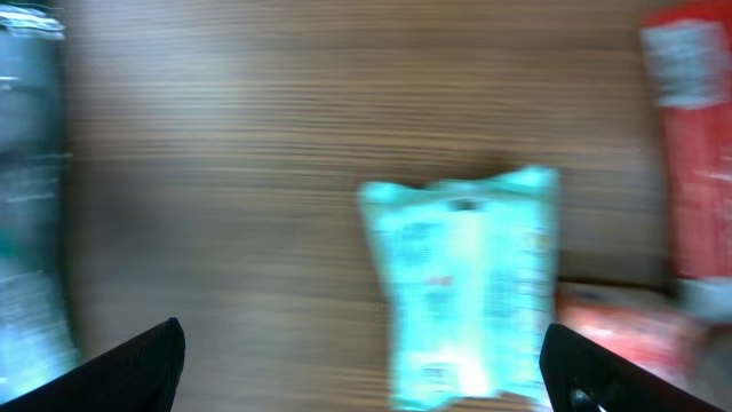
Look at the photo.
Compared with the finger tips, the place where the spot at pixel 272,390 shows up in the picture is lower.
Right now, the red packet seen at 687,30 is 17.3 centimeters from the gripper tips.
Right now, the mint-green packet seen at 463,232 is 8.0 centimeters from the gripper tips.
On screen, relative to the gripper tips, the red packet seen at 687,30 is higher.
